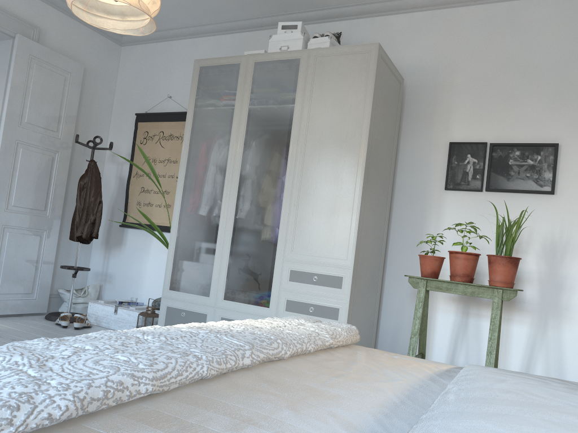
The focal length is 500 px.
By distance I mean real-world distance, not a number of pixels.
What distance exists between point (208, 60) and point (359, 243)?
1.79m

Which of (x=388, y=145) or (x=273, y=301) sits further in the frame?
(x=388, y=145)

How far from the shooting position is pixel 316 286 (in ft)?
10.2

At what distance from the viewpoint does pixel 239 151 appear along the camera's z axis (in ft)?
11.4

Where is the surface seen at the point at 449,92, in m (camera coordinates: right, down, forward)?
(1.15, -0.96, 3.60)

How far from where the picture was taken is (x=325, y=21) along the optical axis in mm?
4104

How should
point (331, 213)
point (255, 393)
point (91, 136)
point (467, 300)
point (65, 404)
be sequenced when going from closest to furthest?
point (65, 404), point (255, 393), point (331, 213), point (467, 300), point (91, 136)

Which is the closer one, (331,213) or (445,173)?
(331,213)

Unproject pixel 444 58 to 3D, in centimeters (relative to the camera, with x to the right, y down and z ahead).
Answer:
(113, -122, 364)

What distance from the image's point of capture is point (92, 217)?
442 cm

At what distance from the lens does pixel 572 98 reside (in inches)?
127

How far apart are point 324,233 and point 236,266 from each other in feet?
10.1

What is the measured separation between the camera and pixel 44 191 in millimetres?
4450

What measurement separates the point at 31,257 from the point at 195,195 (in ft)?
7.25

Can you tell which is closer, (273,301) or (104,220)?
(273,301)

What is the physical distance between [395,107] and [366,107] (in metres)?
0.54

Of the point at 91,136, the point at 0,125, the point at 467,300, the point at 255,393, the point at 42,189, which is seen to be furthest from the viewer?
the point at 91,136

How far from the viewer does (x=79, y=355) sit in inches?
30.5

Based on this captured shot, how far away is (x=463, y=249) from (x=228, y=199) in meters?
1.57

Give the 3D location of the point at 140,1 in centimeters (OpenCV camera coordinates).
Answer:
(-53, -80, 178)

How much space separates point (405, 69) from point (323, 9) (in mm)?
867

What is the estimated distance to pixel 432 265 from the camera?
3.01m

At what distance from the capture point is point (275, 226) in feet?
18.8
